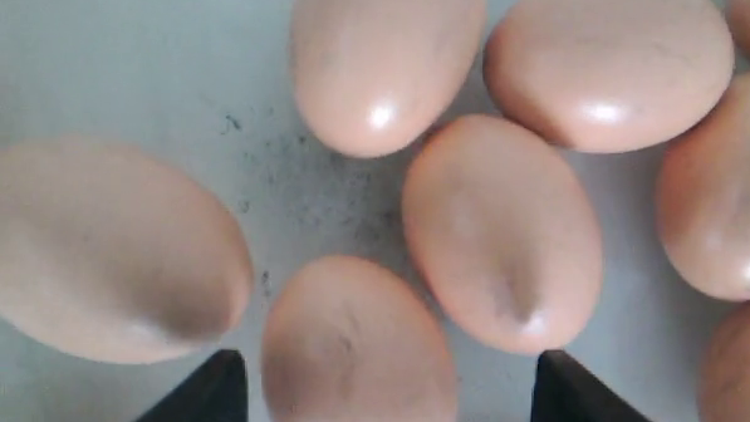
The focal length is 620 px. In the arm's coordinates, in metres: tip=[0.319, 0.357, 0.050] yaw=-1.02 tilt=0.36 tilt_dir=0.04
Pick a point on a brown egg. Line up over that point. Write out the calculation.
Brown egg: at (609, 59)
Where the gripper would land: (397, 391)
Offset right in the image ≈ 0.044 m
Offset up in the image ≈ 0.068 m
Image right, in the arm's axes = (cos(yaw), sin(yaw)) = (cos(-1.02), sin(-1.02)) = (0.523, -0.852)
Image up, in the arm's axes = (-sin(yaw), cos(yaw)) = (0.852, 0.523)
Move = offset right · image right + offset up · image up = 0.044 · (0.523, -0.852) + 0.068 · (0.852, 0.523) = (0.081, -0.002) m
New position = tip + move = (0.319, 0.357) + (0.081, -0.002) = (0.400, 0.355) m
Distance to move = √(0.081² + (-0.002)²) = 0.081 m
Lined up already (within 0.02 m)? 0.081 ≥ 0.02, so no
